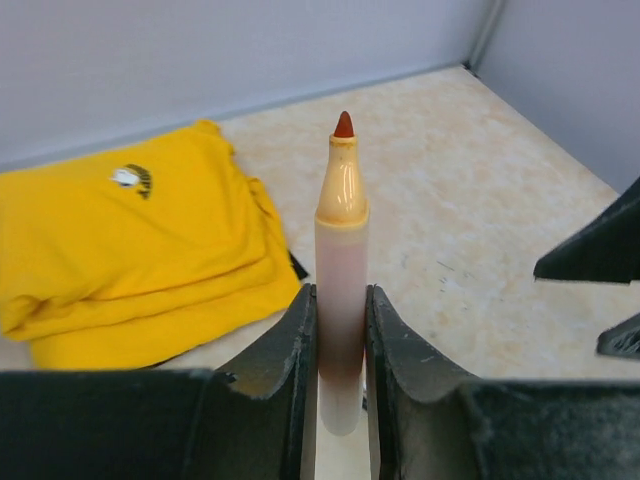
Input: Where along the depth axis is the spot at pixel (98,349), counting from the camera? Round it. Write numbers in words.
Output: sixteen inches
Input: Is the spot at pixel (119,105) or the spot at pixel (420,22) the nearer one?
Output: the spot at pixel (119,105)
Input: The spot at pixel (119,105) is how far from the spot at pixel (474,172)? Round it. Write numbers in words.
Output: twenty-one inches
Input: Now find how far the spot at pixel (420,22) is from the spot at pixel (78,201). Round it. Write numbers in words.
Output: twenty-five inches
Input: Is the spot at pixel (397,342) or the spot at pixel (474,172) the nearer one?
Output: the spot at pixel (397,342)
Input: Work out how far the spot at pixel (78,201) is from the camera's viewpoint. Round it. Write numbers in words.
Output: eighteen inches
